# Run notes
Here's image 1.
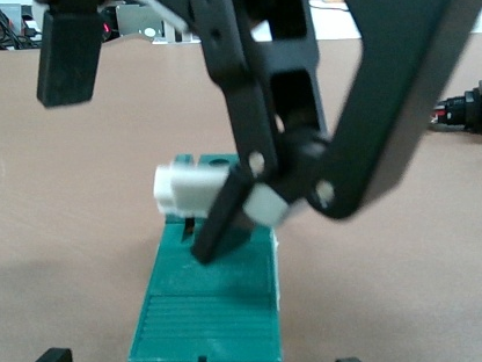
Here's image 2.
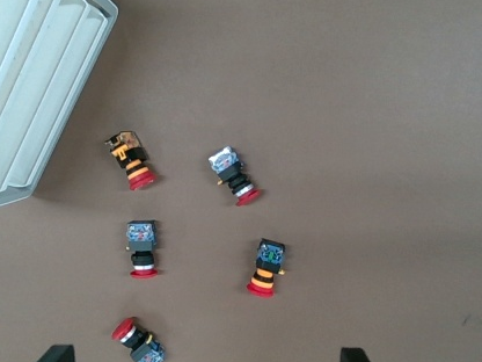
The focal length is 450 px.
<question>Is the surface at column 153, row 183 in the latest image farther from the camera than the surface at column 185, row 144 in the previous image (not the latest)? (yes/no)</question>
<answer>Yes</answer>
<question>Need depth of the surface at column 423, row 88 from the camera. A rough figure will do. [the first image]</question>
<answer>10cm</answer>
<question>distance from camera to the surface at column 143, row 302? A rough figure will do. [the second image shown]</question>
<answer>65cm</answer>
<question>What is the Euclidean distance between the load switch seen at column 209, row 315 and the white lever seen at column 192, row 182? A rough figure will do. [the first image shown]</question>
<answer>4cm</answer>
